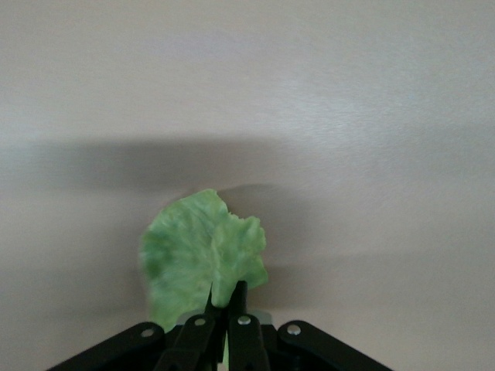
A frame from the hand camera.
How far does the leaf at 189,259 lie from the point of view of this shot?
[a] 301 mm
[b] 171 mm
b
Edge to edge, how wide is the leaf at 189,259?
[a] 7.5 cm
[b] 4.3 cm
a
